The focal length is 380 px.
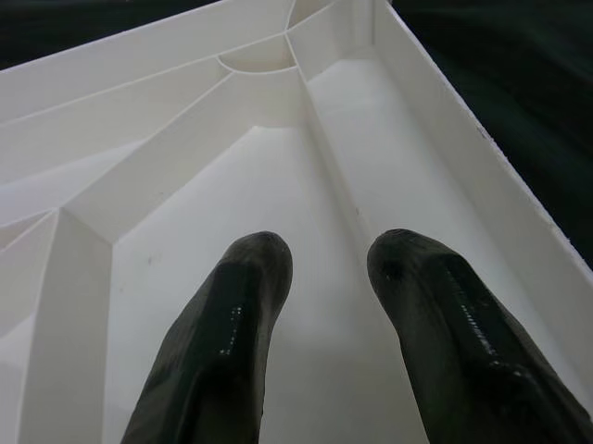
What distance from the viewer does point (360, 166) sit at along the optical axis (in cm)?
16.4

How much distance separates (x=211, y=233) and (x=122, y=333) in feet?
0.174

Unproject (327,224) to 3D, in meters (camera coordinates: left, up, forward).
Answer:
(-0.011, -0.002, 0.152)

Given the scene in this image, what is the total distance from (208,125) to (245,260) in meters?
0.121

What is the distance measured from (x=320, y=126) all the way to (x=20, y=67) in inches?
5.74

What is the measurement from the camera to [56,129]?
19.6 cm

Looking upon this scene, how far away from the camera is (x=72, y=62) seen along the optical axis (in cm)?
18.3

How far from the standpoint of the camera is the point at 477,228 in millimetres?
136

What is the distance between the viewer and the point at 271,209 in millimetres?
164

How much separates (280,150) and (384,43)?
74 mm

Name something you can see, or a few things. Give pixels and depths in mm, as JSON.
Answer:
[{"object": "tabletop", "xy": [306, 166], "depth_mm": 173}]

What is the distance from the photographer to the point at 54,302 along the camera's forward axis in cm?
14.3

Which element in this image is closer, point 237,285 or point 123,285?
point 237,285

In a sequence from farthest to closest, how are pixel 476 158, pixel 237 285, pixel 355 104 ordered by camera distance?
pixel 355 104 > pixel 476 158 > pixel 237 285

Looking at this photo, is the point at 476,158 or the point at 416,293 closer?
the point at 416,293

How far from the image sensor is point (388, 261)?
0.086 meters

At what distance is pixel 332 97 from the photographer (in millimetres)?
192

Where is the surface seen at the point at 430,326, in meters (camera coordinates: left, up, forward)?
(-0.023, -0.019, 0.068)
